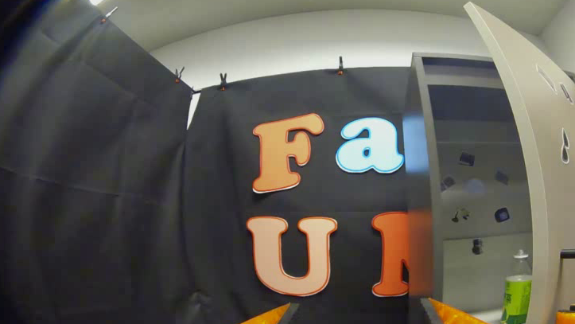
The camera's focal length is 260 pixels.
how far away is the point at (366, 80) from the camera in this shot approximately 39.7 in
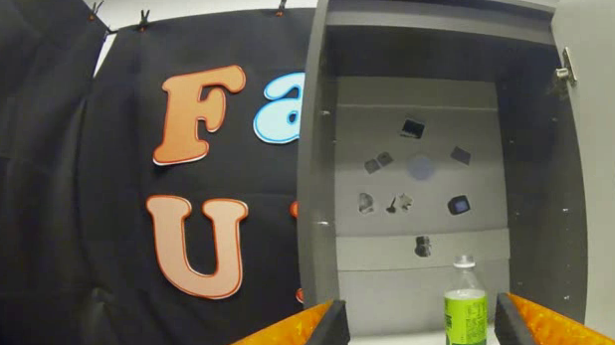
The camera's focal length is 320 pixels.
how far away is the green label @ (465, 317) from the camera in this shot approximately 13.7 in
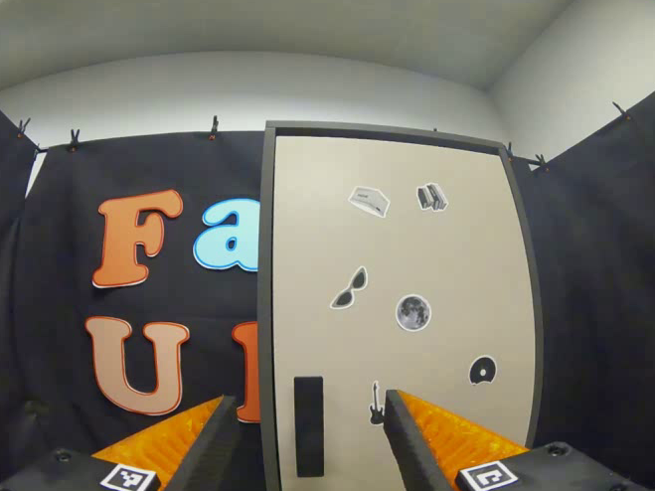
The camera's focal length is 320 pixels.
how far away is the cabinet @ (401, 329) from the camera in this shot approximately 13.6 in
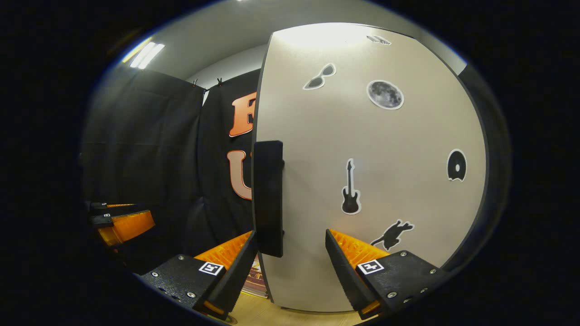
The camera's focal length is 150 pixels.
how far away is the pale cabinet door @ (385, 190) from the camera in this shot approximately 4.4 in
